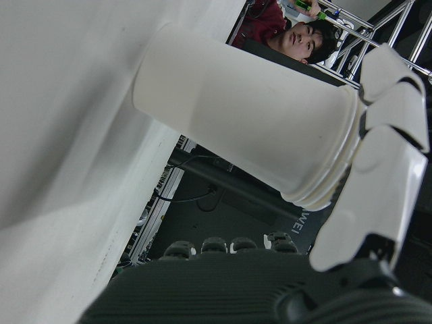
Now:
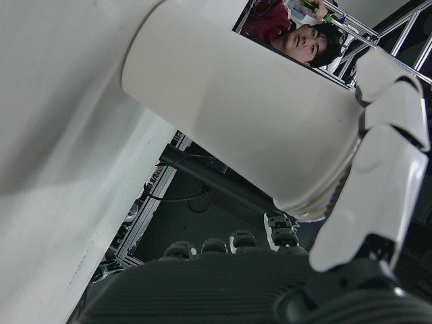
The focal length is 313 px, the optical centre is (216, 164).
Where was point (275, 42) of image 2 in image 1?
[272, 41]
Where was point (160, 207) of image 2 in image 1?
[170, 208]
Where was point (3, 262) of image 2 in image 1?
[48, 251]
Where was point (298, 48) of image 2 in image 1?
[295, 45]
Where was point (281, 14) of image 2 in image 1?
[275, 14]
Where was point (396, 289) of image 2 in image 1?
on the gripper
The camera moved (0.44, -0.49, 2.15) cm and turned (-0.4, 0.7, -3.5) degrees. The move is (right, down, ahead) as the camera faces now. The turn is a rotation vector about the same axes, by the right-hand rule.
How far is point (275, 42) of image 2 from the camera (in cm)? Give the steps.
Same point in image 1: (272, 41)
Lens distortion: small
Without the rotation = (272, 41) rotated by (0.4, -0.7, 3.5) degrees = (276, 42)
Parallax in x = 276 − 275 = 1 px, too small to triangulate
Depth by eye ≈ 147.6 cm
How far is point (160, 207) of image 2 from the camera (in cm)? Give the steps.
Same point in image 1: (170, 208)
Lens distortion: small
Without the rotation = (170, 208) rotated by (0.4, -0.7, 3.5) degrees = (164, 203)
Parallax in x = 164 − 160 = 4 px, too small to triangulate
Depth by eye ≈ 66.8 cm
